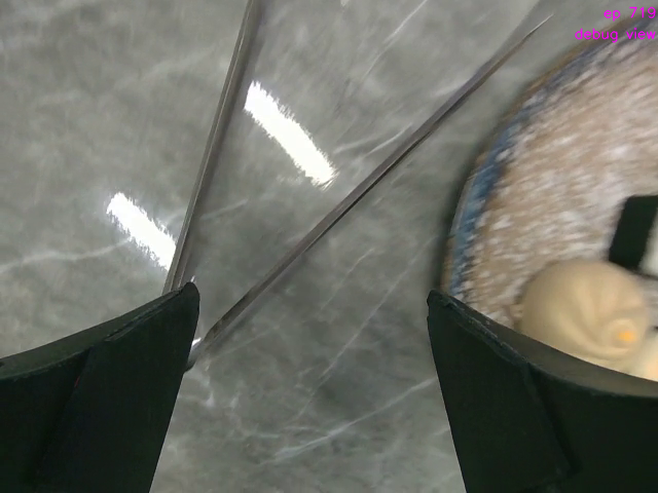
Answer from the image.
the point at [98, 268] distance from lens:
19 centimeters.
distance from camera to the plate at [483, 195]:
19 centimeters.
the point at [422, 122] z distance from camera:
20 centimeters.
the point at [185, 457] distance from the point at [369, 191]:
16 centimeters.
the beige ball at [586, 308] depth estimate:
18 centimeters.
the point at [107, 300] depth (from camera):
19 centimeters.
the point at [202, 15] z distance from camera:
18 centimeters.
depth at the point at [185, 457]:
20 centimeters.
